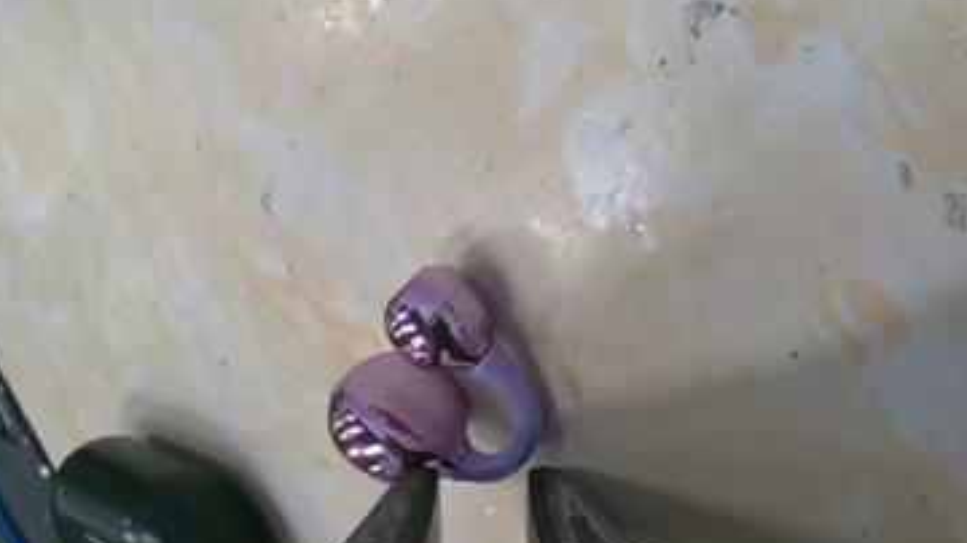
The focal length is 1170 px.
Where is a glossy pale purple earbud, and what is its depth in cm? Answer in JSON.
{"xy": [396, 401], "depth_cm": 14.5}
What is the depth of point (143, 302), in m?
0.225
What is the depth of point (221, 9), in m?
0.162
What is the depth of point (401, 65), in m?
0.138
